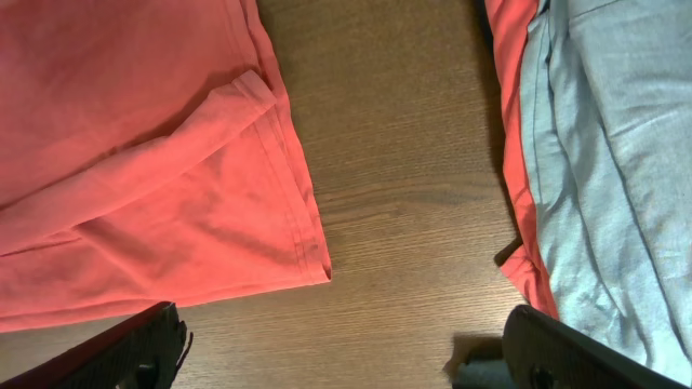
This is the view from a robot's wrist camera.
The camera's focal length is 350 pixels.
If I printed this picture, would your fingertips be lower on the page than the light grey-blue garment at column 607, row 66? Yes.
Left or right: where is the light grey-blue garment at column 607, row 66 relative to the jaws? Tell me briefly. Easy: right.
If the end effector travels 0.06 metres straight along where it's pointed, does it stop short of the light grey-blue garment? Yes.
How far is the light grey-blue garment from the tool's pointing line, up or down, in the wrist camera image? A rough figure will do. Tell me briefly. About 0.06 metres up.
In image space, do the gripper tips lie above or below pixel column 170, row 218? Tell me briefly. The gripper tips appear below pixel column 170, row 218 in the camera image.
